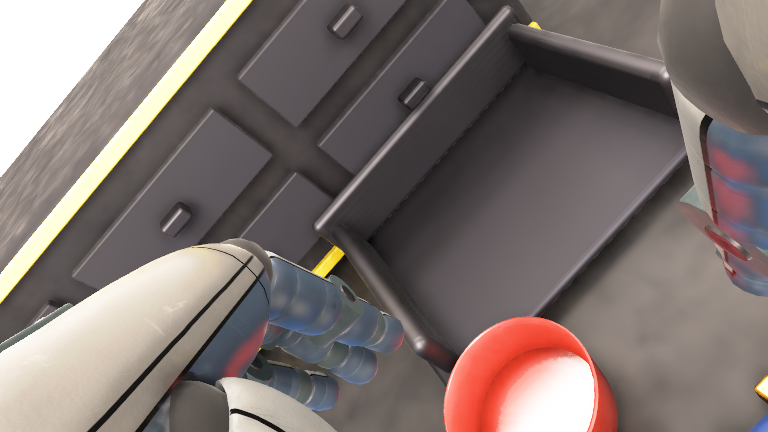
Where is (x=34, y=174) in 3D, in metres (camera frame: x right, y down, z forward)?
(-0.308, -0.037, 0.492)

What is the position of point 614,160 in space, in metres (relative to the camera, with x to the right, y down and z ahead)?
(0.148, -0.036, 0.359)

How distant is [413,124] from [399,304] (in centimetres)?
16.0

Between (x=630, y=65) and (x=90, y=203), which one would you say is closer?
(x=630, y=65)

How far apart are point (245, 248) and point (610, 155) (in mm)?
297

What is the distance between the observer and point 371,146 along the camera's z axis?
45.3 centimetres

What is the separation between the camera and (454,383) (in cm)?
32.7

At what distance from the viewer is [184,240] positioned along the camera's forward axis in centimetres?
42.4

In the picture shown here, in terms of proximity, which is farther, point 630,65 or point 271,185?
point 271,185

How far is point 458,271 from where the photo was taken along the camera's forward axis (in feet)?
1.30

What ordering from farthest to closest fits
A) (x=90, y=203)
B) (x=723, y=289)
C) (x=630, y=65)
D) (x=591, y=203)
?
(x=90, y=203), (x=591, y=203), (x=630, y=65), (x=723, y=289)

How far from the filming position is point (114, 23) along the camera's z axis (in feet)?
4.02

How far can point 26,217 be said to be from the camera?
16.03 inches

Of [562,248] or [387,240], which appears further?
[387,240]

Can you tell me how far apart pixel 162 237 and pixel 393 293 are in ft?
0.59

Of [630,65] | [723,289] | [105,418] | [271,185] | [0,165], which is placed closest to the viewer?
[105,418]

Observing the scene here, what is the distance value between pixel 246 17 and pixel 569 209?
25.3 centimetres

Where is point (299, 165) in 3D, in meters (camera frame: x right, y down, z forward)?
(-0.068, -0.041, 0.448)

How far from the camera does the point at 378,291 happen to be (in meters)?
0.37

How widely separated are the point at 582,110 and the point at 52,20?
119.3 cm

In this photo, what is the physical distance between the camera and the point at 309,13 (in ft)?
1.27

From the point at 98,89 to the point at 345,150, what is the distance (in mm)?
245

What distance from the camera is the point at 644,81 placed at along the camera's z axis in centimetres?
32.8
